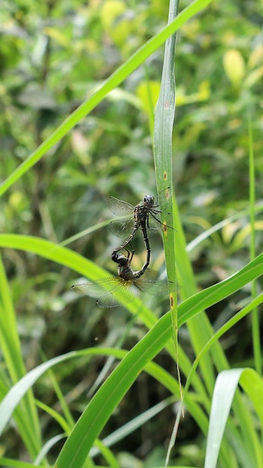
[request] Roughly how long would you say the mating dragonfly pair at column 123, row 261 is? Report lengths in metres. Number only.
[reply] 0.063
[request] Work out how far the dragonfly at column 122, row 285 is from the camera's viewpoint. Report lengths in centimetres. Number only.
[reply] 43.2
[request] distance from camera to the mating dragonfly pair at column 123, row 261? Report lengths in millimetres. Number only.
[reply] 439
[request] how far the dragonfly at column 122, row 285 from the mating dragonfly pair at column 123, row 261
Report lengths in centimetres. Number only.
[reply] 1.5
